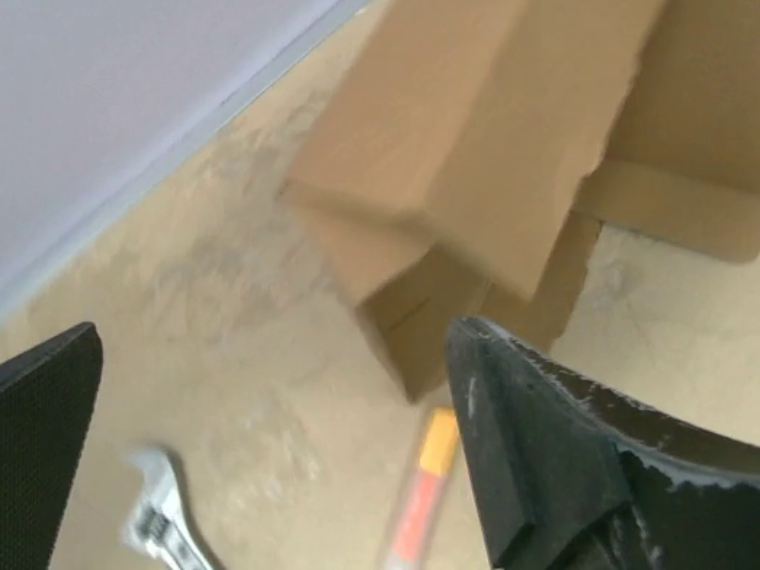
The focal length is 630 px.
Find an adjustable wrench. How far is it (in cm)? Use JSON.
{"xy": [159, 534], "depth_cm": 44.4}
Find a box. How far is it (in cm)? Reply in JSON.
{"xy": [454, 192], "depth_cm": 21.7}
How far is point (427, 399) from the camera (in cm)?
45.5
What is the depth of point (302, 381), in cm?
48.0
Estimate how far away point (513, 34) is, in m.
0.232
